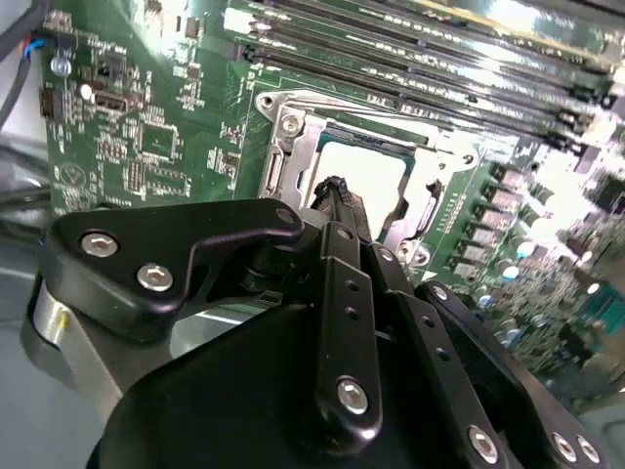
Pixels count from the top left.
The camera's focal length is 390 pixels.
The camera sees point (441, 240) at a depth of 20.0 cm.
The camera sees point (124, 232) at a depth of 8.0 cm.
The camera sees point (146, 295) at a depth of 6.9 cm.
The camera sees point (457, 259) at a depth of 20.0 cm.
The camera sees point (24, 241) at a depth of 22.5 cm.
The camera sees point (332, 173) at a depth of 17.5 cm.
